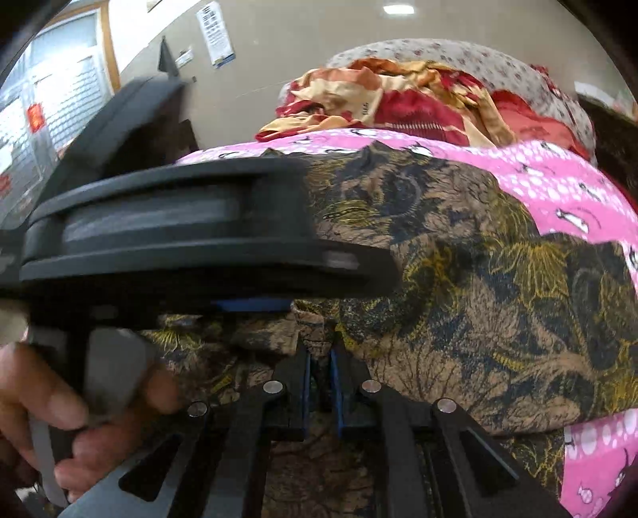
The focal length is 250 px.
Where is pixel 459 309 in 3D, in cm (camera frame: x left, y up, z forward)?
(-8.6, -2.1, 12.7)

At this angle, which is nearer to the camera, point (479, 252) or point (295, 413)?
point (295, 413)

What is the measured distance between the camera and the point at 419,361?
0.117m

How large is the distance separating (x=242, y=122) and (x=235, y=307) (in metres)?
1.527

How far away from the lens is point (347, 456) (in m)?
0.098

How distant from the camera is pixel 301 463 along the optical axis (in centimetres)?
9.8

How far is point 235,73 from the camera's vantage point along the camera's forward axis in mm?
1021

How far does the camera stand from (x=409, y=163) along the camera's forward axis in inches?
8.85

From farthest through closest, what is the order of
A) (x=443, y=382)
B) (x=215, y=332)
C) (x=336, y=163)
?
(x=336, y=163) > (x=215, y=332) > (x=443, y=382)

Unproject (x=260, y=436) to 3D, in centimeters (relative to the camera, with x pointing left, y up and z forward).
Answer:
(1.5, -4.6, 5.7)

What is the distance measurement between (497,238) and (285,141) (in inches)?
14.89

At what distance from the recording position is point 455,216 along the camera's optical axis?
172 millimetres

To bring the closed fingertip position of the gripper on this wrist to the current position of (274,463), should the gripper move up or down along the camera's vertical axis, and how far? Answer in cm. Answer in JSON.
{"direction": "down", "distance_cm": 6.3}

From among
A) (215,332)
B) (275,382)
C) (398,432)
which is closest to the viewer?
(398,432)

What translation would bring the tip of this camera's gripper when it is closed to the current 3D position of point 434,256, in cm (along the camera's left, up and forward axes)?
(-7.6, 4.8, 1.5)

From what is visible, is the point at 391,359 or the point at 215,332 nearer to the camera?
the point at 391,359

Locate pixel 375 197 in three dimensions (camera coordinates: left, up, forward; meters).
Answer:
(-0.055, 0.069, 0.209)

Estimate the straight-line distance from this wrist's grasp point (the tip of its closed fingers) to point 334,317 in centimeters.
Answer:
2.2

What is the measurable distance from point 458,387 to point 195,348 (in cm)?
17.3

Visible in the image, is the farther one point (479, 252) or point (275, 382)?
point (479, 252)

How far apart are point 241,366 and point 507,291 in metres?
0.184

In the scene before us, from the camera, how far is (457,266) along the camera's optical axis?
141 mm

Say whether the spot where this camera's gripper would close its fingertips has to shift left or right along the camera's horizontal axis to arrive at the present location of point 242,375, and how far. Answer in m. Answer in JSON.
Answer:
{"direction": "left", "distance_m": 0.048}

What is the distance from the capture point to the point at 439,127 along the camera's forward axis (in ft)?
1.659

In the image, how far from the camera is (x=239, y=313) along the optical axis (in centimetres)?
16.2

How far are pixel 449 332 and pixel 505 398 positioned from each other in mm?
52

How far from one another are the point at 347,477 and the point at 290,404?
0.063 m
